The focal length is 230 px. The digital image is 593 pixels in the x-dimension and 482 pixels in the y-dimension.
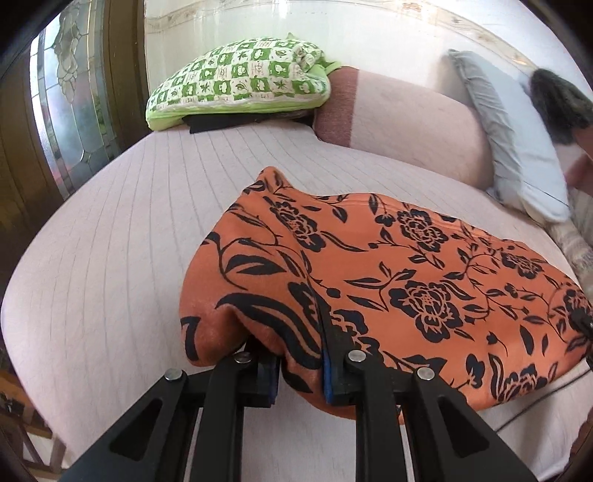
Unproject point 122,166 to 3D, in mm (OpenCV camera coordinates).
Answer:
(-427, -210, 417)

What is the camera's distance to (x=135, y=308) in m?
0.184

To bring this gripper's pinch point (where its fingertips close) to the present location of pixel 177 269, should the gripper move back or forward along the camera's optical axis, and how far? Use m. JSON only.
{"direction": "forward", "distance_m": 0.091}

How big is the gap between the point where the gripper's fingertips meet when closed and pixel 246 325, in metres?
0.059

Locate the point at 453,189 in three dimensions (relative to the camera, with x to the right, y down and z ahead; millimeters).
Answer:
(354, -141, 414)

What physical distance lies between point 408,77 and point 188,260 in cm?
89.5

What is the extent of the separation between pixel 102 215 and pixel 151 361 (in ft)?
0.958

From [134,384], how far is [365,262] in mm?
218

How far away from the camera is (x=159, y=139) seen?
1.640 feet

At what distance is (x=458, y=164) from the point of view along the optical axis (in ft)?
1.530

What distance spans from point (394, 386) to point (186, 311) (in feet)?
0.267

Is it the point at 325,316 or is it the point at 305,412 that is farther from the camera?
the point at 305,412

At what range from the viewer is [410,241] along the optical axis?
19.2 centimetres

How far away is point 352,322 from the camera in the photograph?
13.2 centimetres

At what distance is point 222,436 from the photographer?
0.136ft

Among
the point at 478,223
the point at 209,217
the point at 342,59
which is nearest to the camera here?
the point at 209,217

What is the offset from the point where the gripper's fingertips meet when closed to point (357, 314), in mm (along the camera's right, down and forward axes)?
(38, 4, 5)

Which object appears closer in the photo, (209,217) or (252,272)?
(252,272)

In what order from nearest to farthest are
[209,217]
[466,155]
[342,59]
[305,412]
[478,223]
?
1. [305,412]
2. [209,217]
3. [478,223]
4. [466,155]
5. [342,59]

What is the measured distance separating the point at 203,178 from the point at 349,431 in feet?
1.290

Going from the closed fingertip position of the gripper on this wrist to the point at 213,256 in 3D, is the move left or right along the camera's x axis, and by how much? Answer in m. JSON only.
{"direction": "left", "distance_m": 0.036}

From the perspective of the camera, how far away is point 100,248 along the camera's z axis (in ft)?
0.766

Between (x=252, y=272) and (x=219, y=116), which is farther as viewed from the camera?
(x=219, y=116)

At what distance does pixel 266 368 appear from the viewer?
72 millimetres

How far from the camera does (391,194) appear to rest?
354mm

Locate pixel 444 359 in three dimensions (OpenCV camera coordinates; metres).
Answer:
(0.093, 0.068, 0.111)

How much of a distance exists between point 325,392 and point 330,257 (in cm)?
11.4
